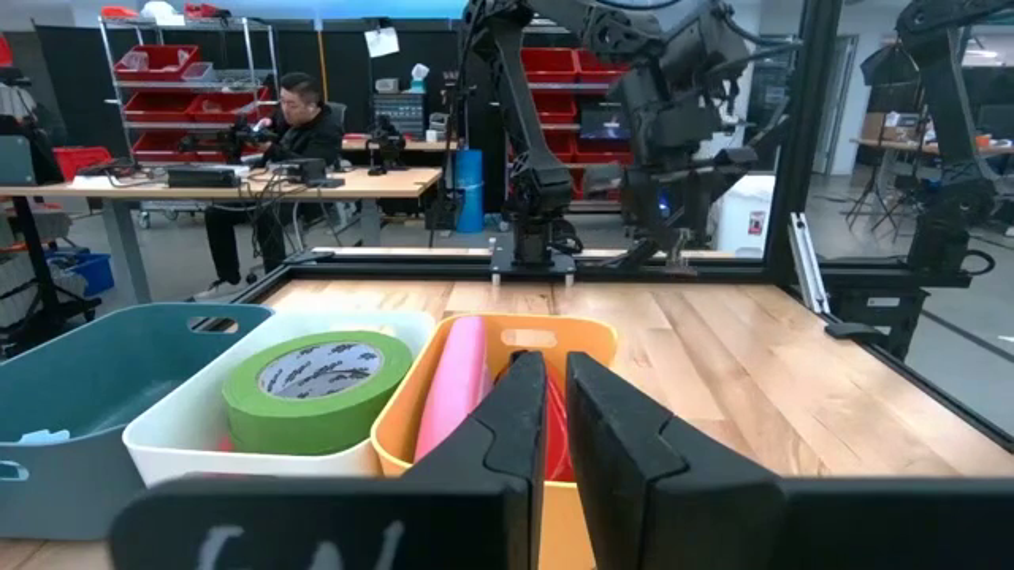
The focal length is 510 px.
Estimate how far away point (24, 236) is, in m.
2.25
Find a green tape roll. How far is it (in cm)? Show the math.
Pixel: (308, 393)
Endpoints: (224, 392), (392, 392)
Size in pixels = 392 − 224 = 168 px
Actual size ≈ 10.4 cm
Depth = focal length × actual size / size in pixels = 510 × 10.4 / 168 = 31.6 cm
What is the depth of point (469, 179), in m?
4.05
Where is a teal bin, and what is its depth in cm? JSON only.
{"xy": [83, 382], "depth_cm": 40.6}
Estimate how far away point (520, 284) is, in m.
0.76
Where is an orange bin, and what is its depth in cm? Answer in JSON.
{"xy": [555, 334], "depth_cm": 46.2}
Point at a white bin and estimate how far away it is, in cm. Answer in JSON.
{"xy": [175, 436], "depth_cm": 30.2}
